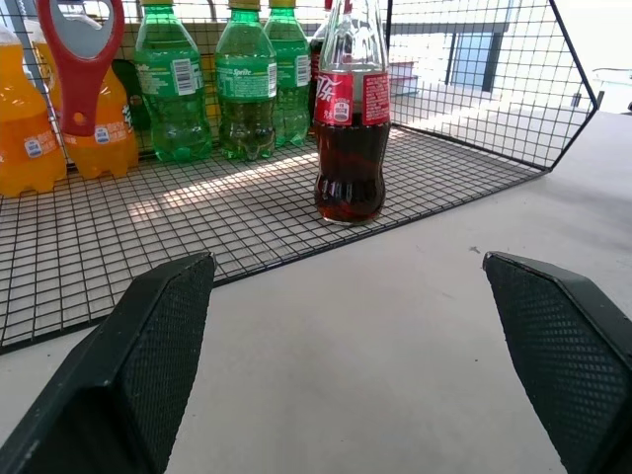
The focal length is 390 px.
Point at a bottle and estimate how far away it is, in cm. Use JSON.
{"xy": [352, 116], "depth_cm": 27.1}
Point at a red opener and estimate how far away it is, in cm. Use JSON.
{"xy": [84, 49], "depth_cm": 31.3}
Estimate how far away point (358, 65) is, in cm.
26.4
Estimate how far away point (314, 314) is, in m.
0.209
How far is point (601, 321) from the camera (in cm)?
6.5
